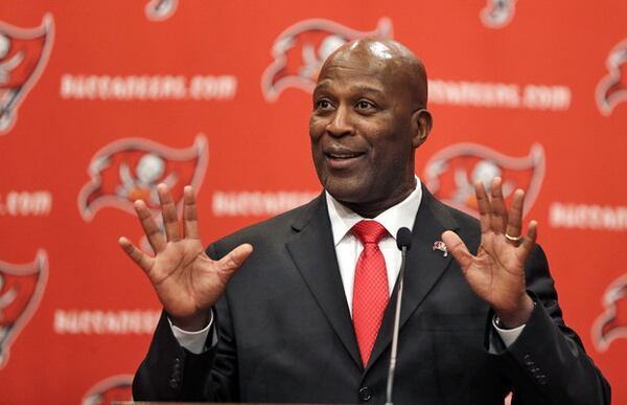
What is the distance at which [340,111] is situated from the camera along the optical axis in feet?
19.3

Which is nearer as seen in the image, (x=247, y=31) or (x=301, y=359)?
(x=301, y=359)

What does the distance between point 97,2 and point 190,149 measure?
615 mm

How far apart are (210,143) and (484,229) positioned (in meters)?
2.87

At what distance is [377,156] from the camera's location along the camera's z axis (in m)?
5.93

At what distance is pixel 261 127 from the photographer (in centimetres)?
804

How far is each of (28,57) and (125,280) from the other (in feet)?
2.79

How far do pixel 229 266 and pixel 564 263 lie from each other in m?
2.96

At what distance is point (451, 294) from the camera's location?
5.71 m

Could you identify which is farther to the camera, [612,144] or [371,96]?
[612,144]

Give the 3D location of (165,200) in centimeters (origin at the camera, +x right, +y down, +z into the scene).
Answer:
(-34, 0, 527)

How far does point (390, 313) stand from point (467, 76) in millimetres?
2624

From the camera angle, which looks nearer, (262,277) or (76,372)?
(262,277)

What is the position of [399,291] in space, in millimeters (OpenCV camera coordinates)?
(199, 205, 5266)

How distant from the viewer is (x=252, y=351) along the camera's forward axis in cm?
561

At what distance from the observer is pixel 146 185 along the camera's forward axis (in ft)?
26.0

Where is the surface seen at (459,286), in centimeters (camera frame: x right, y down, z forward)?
(37, 21, 574)

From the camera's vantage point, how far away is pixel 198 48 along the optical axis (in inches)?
316

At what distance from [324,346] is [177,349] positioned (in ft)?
1.66

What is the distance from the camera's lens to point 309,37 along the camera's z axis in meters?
7.96

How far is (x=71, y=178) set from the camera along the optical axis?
7937 mm
